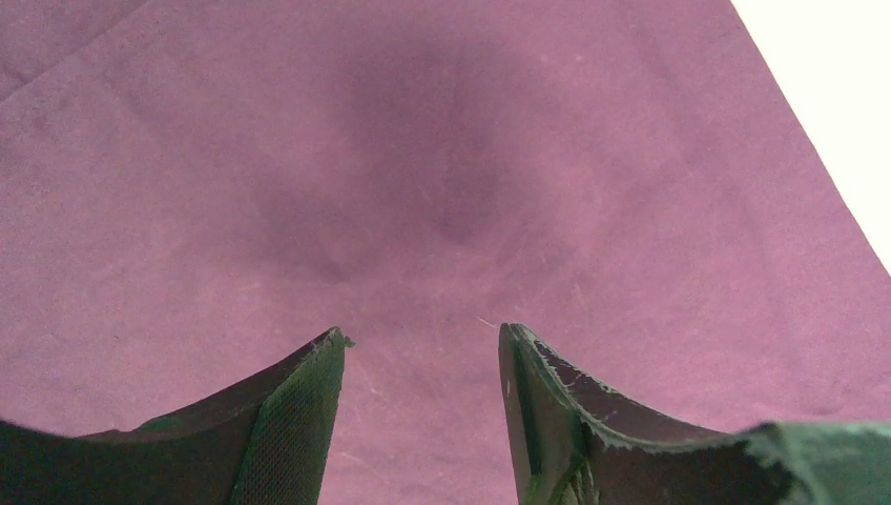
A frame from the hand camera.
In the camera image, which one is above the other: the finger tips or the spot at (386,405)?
the finger tips
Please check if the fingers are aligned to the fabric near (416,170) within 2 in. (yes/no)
yes
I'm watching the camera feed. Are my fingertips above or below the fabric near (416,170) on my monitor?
below
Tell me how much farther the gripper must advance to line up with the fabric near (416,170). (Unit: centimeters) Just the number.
5.7
